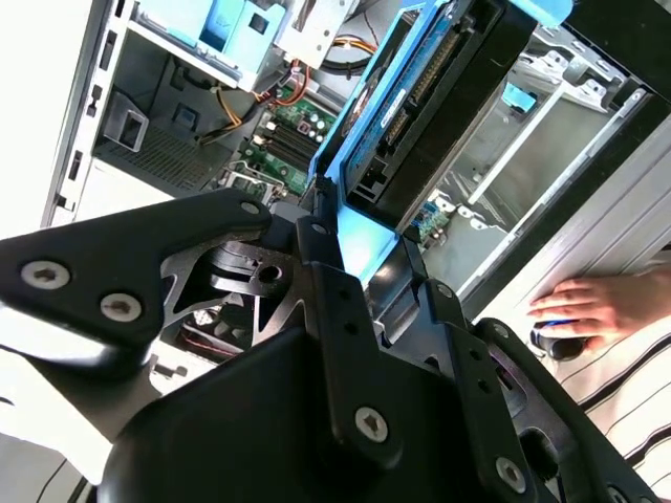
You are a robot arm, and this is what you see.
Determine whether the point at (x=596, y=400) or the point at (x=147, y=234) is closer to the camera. point at (x=147, y=234)
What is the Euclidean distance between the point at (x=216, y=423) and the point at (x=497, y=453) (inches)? 1.9
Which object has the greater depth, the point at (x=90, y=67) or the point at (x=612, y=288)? point at (x=612, y=288)
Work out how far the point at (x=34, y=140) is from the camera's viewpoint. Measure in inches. 11.8
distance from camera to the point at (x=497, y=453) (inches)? 2.8
